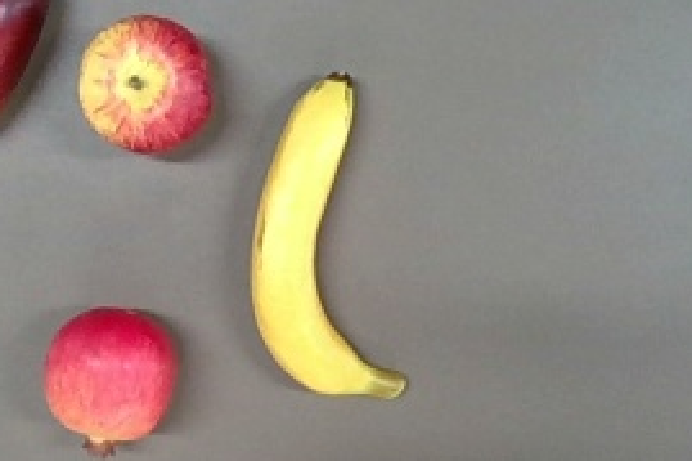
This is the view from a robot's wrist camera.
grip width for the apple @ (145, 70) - 6.9 cm.
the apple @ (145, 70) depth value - 52.7 cm.
